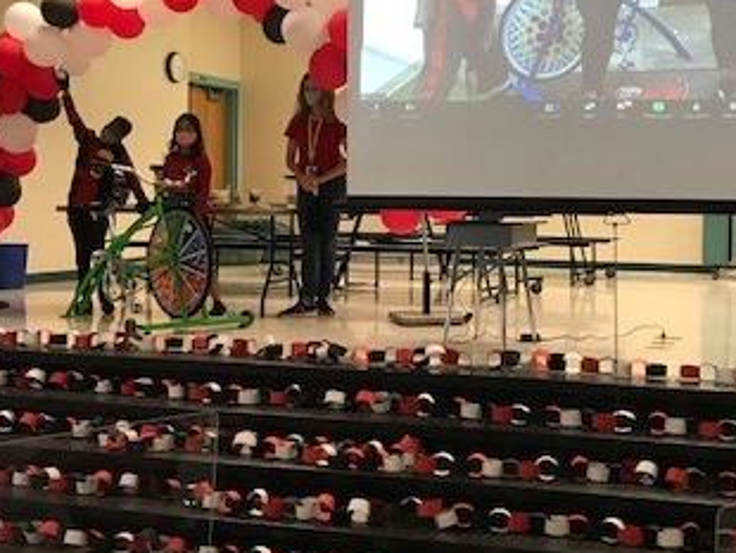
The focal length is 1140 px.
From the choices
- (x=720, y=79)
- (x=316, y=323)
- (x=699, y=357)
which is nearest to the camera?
(x=720, y=79)

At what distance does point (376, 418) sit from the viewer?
13.6 ft

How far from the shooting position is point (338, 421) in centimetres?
421

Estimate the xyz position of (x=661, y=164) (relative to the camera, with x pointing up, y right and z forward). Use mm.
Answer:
(351, 925, 3547)

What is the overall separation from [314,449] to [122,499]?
2525mm

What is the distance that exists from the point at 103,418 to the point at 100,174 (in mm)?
2527

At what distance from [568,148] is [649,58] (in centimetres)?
38

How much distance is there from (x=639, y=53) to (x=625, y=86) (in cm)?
11

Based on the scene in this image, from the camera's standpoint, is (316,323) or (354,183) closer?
(354,183)

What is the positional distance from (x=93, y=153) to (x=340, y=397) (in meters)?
3.25

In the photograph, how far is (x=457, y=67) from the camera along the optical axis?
3.76 meters

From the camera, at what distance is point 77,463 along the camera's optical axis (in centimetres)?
147

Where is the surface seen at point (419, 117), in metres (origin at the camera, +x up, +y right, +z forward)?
(0.54, 0.17, 3.82)

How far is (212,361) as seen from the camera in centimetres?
450

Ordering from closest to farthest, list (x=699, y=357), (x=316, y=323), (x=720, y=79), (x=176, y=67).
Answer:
(x=720, y=79) < (x=699, y=357) < (x=316, y=323) < (x=176, y=67)

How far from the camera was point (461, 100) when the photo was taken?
3752 millimetres

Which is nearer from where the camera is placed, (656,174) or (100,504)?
(100,504)

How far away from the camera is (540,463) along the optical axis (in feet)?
12.7

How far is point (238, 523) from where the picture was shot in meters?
4.06

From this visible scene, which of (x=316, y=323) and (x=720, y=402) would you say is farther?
(x=316, y=323)

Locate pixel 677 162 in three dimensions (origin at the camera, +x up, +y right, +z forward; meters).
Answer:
(0.36, 0.97, 3.53)

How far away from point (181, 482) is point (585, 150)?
234 centimetres

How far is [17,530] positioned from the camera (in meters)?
1.35
